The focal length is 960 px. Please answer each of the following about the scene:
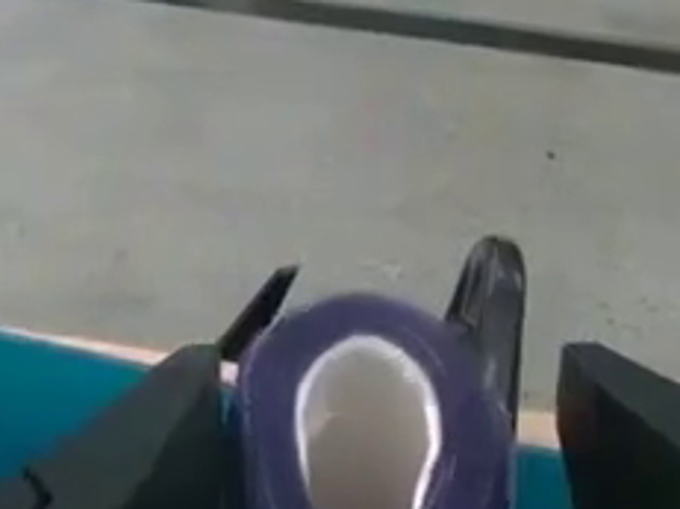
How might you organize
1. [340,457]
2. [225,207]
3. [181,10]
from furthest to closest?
1. [181,10]
2. [225,207]
3. [340,457]

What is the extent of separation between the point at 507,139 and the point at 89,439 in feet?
4.916

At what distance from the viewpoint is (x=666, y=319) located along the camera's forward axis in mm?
1315

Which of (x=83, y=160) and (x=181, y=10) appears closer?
(x=83, y=160)

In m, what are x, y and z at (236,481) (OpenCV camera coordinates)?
(-0.011, 0.024, 0.101)

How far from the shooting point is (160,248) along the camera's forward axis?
1.324 m

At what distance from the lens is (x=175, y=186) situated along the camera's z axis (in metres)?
1.404

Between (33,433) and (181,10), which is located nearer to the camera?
(33,433)

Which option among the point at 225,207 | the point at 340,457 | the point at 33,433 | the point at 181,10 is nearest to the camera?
the point at 340,457

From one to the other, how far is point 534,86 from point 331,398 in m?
1.587

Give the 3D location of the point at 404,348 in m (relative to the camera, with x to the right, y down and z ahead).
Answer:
(0.007, 0.011, 0.109)

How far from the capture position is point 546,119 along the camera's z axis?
5.172ft

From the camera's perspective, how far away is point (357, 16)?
1722 mm

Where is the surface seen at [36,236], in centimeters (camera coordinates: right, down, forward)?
(-42.3, -2.5, 131.6)

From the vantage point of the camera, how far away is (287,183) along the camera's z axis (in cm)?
142.9

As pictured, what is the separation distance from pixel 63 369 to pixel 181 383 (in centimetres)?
7.5

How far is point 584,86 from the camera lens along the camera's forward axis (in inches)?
64.48

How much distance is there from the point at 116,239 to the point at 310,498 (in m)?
1.266

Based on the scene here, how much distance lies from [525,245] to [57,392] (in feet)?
4.144

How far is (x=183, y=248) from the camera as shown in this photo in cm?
132.8

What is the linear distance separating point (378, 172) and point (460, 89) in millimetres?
256

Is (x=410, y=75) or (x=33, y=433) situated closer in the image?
(x=33, y=433)

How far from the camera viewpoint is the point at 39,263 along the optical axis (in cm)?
128.5
